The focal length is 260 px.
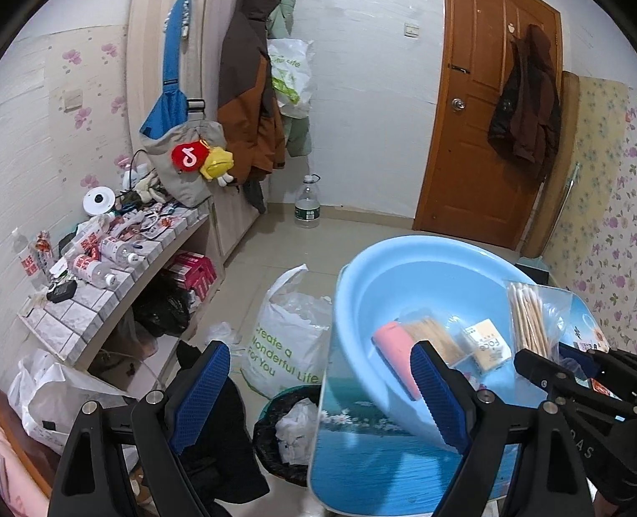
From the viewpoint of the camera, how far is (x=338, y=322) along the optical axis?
7.11 inches

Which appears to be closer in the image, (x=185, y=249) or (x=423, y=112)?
(x=185, y=249)

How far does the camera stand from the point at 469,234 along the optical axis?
5.275 ft

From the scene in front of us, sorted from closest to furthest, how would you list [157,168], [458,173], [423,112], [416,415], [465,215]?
[416,415] → [157,168] → [423,112] → [458,173] → [465,215]

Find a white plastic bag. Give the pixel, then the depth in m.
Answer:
(287, 345), 0.616 m

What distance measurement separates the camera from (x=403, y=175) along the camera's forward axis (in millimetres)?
1490

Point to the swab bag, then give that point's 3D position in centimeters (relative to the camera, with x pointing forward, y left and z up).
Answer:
[529,320], at (13.6, -15.4, -4.3)

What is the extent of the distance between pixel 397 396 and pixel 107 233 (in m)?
0.885

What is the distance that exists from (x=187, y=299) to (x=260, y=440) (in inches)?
25.16

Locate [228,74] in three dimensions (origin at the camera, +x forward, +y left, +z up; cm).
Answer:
(68.0, 31.0, 64.5)

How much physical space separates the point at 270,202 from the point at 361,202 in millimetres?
622

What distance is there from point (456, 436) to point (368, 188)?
163.0 cm

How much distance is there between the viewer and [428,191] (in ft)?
4.925

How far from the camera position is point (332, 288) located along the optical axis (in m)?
1.178

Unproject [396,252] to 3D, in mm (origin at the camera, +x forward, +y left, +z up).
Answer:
(280, -88, 8)

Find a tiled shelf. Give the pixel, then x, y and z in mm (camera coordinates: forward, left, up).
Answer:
(113, 294), at (480, 507, -81)

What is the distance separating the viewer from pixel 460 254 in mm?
289

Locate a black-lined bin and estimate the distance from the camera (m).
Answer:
(287, 433), 0.491 m

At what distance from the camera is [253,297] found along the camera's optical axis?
3.626 ft

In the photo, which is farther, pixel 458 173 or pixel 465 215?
pixel 465 215

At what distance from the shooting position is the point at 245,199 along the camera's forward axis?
4.152 feet
